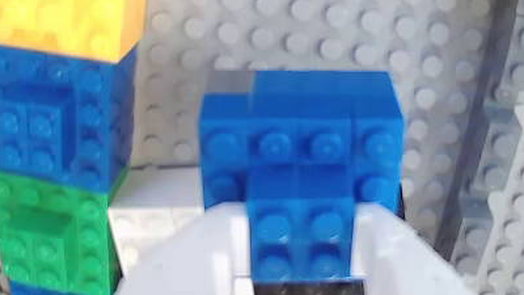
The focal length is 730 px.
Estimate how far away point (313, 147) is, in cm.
11.3
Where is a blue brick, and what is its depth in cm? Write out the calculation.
Position in the image: (299, 133)
Edges: (203, 176), (400, 176)
Size in the image = 400 - 203 = 197 px
Physical size ~ 3.2 cm
Distance from the camera = focal length * physical size / size in the image = 730 * 3.2 / 197 = 11.9 cm
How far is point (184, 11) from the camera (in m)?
0.170
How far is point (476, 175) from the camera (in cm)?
15.5
